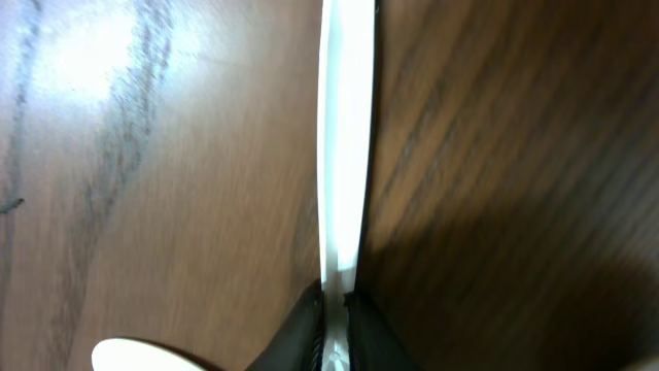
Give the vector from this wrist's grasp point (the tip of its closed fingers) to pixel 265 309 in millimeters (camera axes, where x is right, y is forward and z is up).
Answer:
(-19, 3, -3)

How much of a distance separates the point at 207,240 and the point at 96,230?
2.9 centimetres

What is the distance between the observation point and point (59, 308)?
0.098 m

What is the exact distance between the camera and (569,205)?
0.282 ft

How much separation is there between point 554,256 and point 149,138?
0.110m

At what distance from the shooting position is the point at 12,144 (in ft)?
0.260

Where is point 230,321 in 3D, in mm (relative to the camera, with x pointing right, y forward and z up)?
(-31, 100, -40)

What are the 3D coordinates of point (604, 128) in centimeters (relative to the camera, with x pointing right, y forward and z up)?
(6.5, 7.9, 1.4)

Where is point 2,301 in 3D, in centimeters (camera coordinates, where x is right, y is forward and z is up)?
(-9.6, 9.7, -3.4)

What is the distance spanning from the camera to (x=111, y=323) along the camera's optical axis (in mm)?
100

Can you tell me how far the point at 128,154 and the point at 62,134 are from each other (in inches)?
0.61

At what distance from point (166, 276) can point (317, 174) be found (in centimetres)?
5.3

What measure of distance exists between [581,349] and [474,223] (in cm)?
6.2

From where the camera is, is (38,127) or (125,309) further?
(125,309)

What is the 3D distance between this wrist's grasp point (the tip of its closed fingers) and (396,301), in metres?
0.020

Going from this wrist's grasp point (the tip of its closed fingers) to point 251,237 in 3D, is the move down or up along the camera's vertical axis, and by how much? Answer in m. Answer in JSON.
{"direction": "up", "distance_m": 0.020}

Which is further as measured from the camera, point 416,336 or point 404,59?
point 416,336

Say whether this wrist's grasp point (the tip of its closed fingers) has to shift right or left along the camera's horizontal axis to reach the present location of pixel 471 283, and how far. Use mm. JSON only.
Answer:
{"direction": "right", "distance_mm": 41}

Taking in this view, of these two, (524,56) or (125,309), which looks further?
(125,309)

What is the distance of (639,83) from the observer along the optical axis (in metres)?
0.075

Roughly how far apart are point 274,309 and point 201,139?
53 millimetres

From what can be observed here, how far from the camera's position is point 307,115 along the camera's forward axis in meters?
0.077

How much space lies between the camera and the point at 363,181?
8.2cm

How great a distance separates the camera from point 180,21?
0.228ft

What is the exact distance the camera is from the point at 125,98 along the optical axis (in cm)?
7.6
